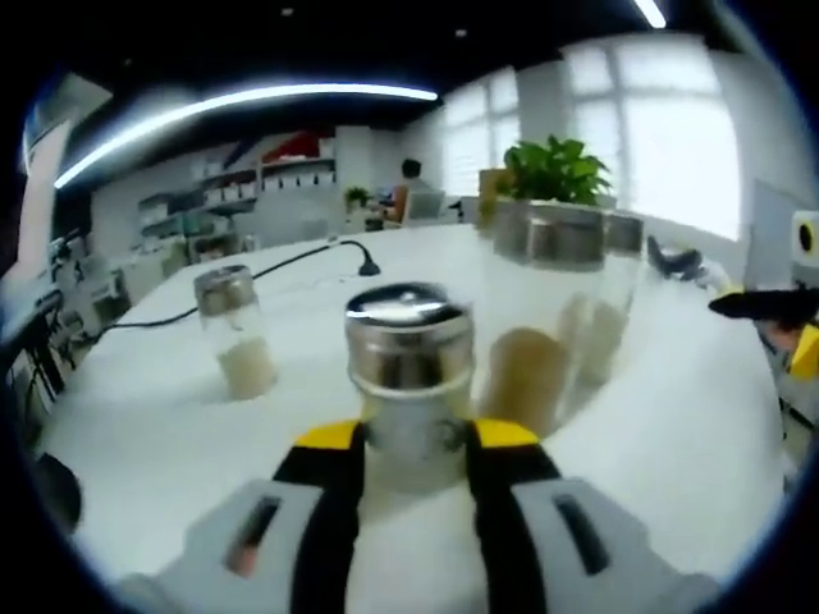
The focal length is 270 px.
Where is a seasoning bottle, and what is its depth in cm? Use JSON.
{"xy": [407, 333], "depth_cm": 6.9}
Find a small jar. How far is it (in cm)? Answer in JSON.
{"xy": [225, 294], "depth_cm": 13.5}
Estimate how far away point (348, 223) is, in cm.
272.4
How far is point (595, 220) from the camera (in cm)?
8.4
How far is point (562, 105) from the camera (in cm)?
180.7
